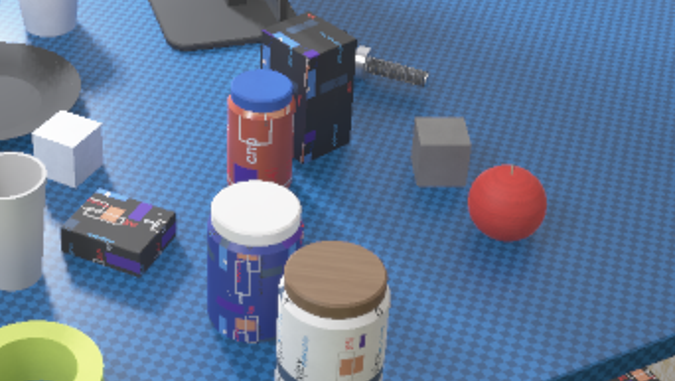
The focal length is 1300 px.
| estimated depth of the spot at (66,194) | 1.30 m |
| farthest of the jar at (330,344) and the spot at (66,210) | The spot at (66,210) |
| closer: the block at (441,151) or the spot at (14,220) | The spot at (14,220) |
| the spot at (559,66) camera range | 1.56 m |
| measured depth of the spot at (50,176) | 1.32 m |
| the spot at (374,350) distance to camera | 1.00 m |
